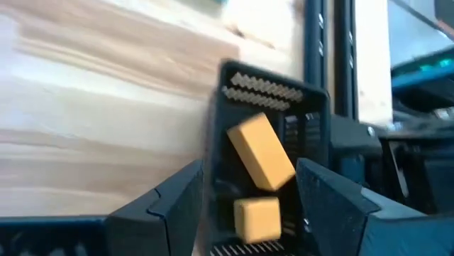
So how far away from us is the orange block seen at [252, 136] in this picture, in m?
0.200
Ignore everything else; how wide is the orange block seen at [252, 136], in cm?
3.8
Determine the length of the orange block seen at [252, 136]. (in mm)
66
